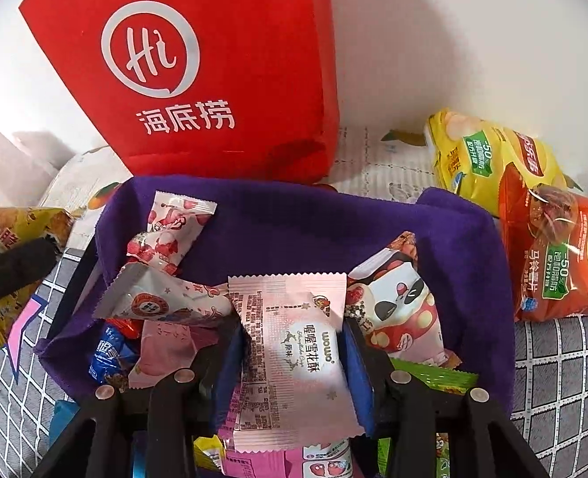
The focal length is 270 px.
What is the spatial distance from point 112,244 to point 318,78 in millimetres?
218

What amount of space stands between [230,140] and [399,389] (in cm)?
19.9

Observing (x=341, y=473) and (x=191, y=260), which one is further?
(x=191, y=260)

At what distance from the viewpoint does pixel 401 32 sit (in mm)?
186

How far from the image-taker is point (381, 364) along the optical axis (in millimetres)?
82

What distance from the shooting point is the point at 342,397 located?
90mm

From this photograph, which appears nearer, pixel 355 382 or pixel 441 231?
pixel 355 382

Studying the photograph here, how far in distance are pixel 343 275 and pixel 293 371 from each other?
0.156 ft

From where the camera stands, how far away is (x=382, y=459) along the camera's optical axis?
99 mm

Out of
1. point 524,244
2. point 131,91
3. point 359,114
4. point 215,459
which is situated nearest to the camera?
point 215,459

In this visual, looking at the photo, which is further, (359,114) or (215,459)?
(359,114)

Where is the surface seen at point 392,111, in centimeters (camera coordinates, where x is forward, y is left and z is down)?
(26.7, -10.9, -14.3)

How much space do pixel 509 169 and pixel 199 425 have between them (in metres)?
0.25

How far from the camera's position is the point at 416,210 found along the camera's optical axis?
0.18m

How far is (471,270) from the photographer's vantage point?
0.500 feet

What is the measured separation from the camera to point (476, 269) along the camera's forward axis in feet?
0.49

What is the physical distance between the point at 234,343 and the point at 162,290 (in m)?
0.03

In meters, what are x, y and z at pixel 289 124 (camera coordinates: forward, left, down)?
(0.181, 0.003, -0.081)

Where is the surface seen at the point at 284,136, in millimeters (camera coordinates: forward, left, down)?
(191, 7, -75)

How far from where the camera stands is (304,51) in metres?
0.13

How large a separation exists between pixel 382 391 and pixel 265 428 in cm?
4.9

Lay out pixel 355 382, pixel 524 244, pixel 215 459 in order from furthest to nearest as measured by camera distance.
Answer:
pixel 524 244
pixel 215 459
pixel 355 382

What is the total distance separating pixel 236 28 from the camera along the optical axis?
0.12 m
